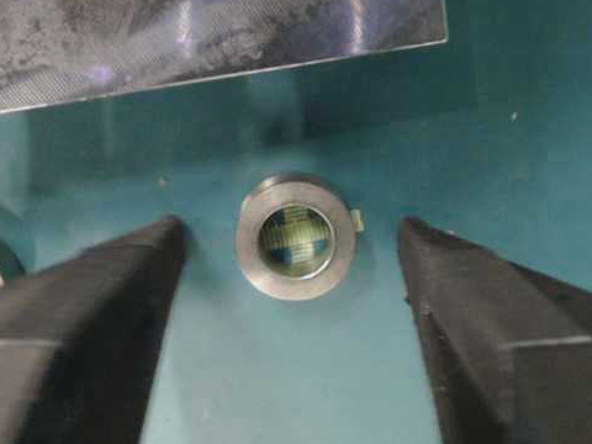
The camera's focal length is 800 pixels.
Pixel x=120, y=90 or pixel x=563, y=426, which one's closer? Answer: Pixel x=563, y=426 is nearer.
Distance, pixel x=380, y=305 to the small metal washer at x=296, y=239? Answer: About 0.9 inches, straight-line.
Distance of pixel x=324, y=379 from the lens? Answer: Approximately 7.1 inches.
